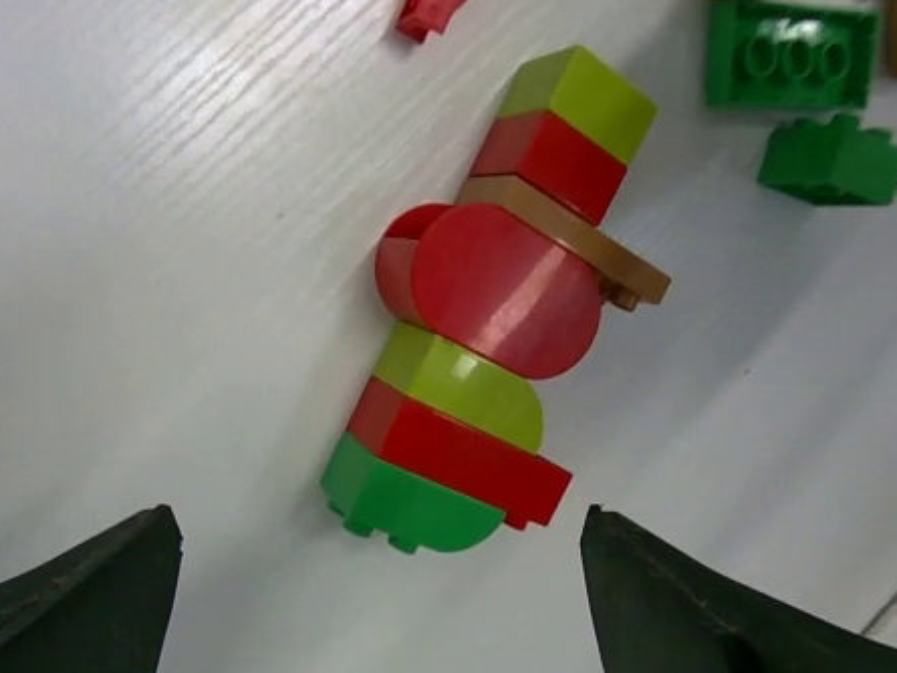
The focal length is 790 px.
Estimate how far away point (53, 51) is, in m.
0.196
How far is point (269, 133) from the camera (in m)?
0.219
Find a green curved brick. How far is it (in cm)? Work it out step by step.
Pixel: (375, 496)
Opposite edges: (324, 469), (473, 545)
Apparent size = √((473 − 324)² + (545 − 469)²) = 167 px
Actual size ≈ 5.1 cm
Distance from the camera = focal length × actual size / apparent size = 790 × 5.1 / 167 = 24.1 cm
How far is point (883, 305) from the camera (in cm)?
31.8
